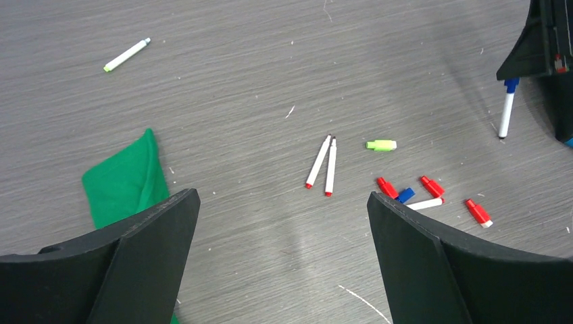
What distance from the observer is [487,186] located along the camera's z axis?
0.412 meters

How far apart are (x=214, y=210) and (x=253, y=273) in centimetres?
9.4

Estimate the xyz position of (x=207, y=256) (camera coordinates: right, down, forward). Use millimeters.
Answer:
(-99, 116, 367)

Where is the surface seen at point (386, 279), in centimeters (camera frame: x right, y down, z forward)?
(4.3, 4.9, 12.3)

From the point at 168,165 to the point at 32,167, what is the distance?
0.592ft

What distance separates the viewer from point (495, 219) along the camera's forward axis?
39.9cm

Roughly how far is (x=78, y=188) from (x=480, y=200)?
54.8 cm

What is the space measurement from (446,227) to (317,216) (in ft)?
0.975

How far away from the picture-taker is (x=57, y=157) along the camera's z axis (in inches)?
15.52

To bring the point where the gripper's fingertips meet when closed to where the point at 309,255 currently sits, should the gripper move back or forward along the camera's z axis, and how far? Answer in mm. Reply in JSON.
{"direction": "forward", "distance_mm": 224}

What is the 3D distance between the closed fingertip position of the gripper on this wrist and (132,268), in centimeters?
7.8

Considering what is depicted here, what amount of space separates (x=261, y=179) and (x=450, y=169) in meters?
0.270

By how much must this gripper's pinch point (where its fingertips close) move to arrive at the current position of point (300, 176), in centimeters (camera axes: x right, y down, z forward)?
(2.2, 0.0, 25.3)

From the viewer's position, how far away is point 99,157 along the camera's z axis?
0.397 metres

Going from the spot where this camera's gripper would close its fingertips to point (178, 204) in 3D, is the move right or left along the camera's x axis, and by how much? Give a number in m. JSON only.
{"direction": "left", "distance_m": 0.043}

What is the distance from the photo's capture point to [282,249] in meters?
0.374

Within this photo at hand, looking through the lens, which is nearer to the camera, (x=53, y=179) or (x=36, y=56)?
(x=53, y=179)

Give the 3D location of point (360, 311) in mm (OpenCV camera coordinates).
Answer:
(91, 182, 357)

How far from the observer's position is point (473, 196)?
1.334 ft

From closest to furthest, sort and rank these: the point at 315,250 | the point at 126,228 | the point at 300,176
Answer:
the point at 126,228, the point at 315,250, the point at 300,176

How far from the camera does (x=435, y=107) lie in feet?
1.458

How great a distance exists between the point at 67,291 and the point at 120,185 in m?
0.351

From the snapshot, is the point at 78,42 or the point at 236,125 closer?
the point at 236,125

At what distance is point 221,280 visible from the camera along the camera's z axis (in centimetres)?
36.0

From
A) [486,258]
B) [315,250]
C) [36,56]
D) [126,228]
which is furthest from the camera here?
[36,56]

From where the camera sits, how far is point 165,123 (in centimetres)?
41.6

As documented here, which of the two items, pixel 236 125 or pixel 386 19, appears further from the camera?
pixel 386 19
